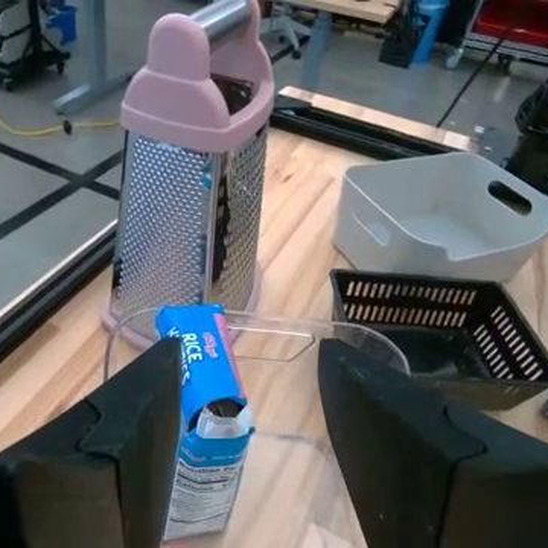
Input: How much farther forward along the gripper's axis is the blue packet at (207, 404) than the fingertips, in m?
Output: The blue packet at (207, 404): 0.086 m.
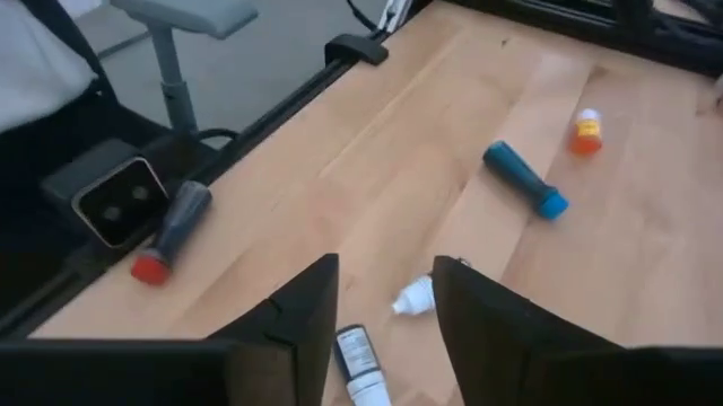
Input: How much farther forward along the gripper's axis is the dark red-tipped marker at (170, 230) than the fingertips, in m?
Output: The dark red-tipped marker at (170, 230): 0.097 m.
